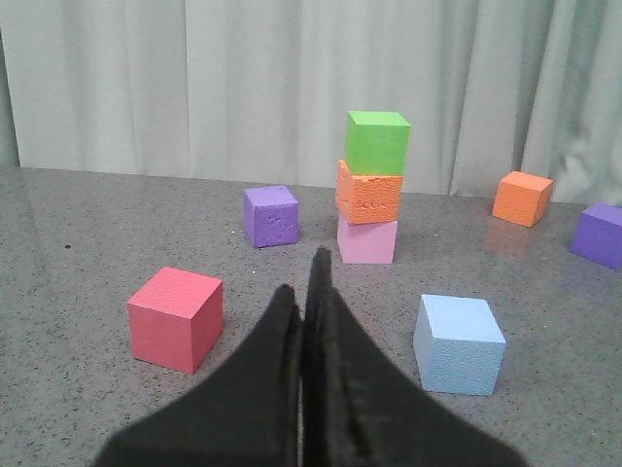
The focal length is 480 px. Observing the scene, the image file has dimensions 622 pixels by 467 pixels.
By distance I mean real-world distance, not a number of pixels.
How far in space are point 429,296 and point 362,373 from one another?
0.379 metres

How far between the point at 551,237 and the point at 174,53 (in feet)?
2.049

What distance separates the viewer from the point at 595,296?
1.839 feet

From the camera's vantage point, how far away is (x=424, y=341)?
16.58 inches

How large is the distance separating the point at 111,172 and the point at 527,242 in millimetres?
671

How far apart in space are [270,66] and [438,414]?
727 millimetres

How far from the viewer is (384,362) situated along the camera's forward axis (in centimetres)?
8.4

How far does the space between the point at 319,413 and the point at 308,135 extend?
72.0 cm

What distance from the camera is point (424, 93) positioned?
2.472 ft

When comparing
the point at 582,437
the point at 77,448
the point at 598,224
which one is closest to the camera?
the point at 77,448

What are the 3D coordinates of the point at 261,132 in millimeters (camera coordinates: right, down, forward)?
(-82, -130, 784)

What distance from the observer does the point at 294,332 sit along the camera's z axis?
4.24 inches

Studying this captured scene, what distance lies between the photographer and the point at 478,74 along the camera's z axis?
71.6 cm

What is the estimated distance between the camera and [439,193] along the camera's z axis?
81.8 centimetres

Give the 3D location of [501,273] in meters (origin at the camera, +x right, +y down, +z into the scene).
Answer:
(0.235, 0.077, 0.594)

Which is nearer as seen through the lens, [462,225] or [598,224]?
[598,224]

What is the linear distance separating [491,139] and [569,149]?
0.456 feet

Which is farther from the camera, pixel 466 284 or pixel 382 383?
pixel 466 284

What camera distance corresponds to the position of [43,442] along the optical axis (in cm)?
34.9

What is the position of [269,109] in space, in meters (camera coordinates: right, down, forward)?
(-0.068, -0.165, 0.769)

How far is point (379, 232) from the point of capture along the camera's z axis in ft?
1.893

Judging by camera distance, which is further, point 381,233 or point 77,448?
point 381,233

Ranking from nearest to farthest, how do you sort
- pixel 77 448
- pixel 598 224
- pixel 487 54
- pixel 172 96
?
pixel 77 448
pixel 598 224
pixel 487 54
pixel 172 96
